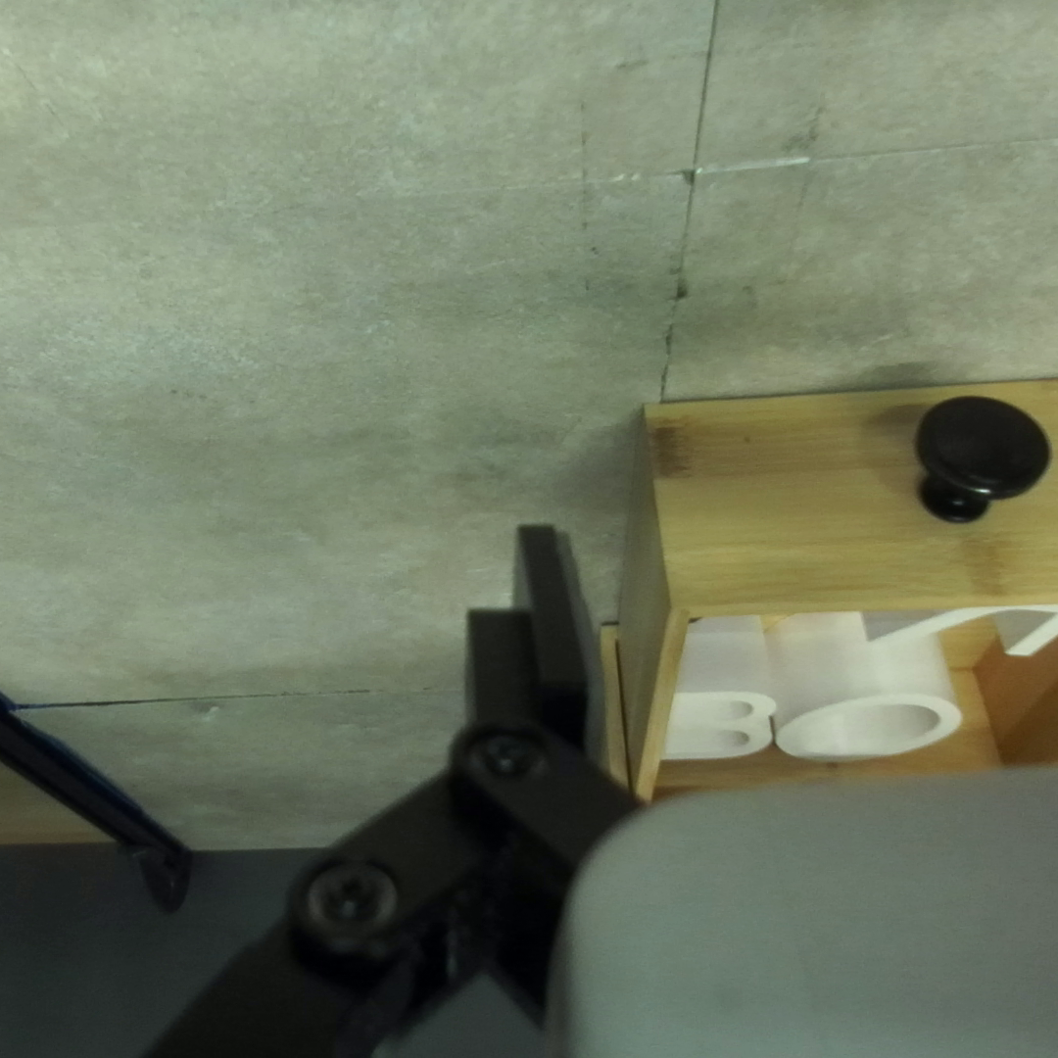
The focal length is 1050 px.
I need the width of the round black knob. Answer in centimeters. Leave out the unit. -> 3.0
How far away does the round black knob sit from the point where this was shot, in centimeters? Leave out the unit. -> 25.7
